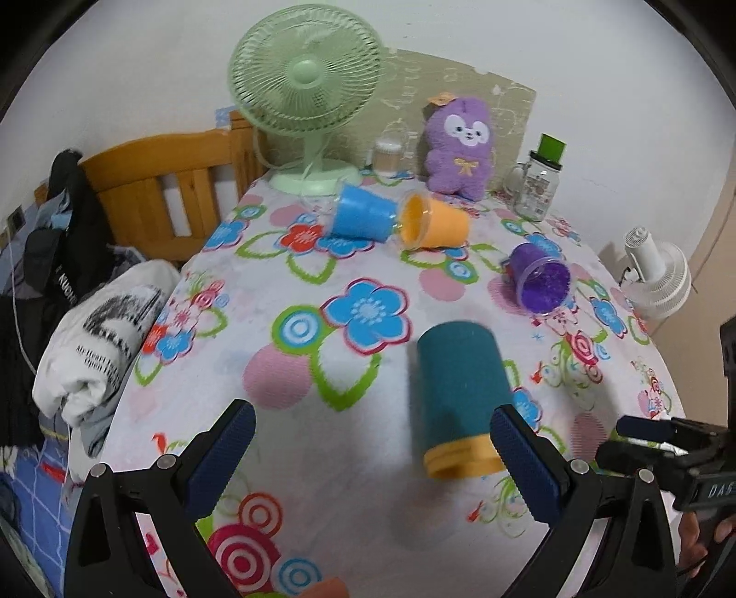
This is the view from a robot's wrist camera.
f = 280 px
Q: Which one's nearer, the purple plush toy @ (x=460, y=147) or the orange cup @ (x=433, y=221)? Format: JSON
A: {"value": "orange cup"}
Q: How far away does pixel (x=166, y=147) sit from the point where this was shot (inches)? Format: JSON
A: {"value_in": 16.8}
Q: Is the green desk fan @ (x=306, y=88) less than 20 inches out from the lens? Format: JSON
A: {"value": true}
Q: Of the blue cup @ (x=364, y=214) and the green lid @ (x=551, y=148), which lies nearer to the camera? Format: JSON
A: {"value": "blue cup"}
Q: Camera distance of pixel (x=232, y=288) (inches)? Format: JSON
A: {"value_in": 10.8}
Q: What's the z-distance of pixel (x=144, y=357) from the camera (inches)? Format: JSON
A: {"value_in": 8.0}
